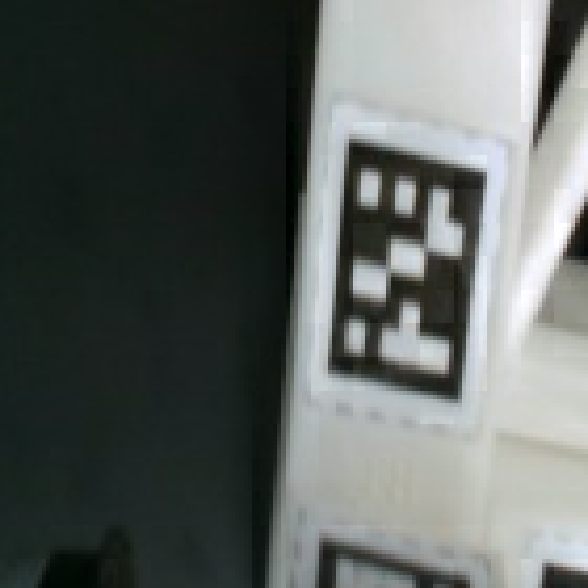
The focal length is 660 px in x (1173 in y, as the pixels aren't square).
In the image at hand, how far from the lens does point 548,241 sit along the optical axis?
3.65 inches

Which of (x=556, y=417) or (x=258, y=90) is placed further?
(x=258, y=90)

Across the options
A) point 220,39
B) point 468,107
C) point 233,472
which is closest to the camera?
point 468,107

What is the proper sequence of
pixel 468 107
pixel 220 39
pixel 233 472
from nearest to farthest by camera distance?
pixel 468 107
pixel 220 39
pixel 233 472

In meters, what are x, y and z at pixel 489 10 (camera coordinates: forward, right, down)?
(0.081, 0.025, -0.020)

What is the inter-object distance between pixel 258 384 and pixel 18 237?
0.071 meters

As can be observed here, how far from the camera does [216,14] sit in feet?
0.601

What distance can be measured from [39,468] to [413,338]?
151 millimetres

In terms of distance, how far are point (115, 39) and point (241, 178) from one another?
0.130ft

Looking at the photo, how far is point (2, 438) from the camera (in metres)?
0.205

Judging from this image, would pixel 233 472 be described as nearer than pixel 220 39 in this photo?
No

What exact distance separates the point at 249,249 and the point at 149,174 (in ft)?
0.099

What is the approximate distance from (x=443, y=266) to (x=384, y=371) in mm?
11

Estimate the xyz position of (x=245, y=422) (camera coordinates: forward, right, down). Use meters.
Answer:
(0.202, -0.014, 0.022)

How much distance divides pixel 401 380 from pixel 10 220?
0.142 meters

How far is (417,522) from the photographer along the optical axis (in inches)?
3.62

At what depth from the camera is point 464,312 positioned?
87 mm

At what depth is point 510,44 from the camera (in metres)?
0.082

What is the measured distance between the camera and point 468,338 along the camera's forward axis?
0.088 m

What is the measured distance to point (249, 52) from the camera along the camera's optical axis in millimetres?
184

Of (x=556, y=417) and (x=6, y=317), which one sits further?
(x=6, y=317)

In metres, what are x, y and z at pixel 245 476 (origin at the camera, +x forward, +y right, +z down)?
(0.205, -0.014, 0.031)

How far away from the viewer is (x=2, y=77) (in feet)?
0.616
